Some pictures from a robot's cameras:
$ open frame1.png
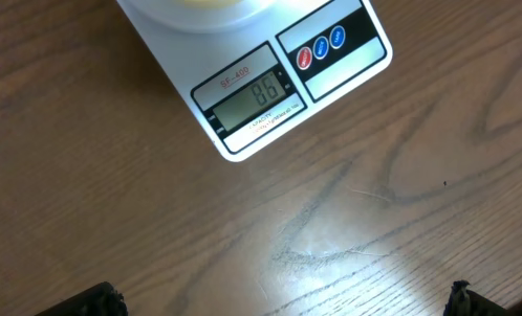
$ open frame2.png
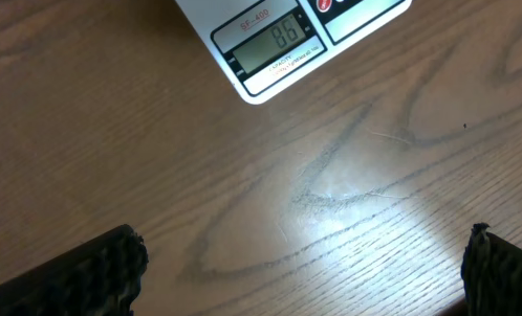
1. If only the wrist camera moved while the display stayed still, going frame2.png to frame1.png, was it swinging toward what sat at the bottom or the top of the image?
the top
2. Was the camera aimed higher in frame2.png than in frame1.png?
no
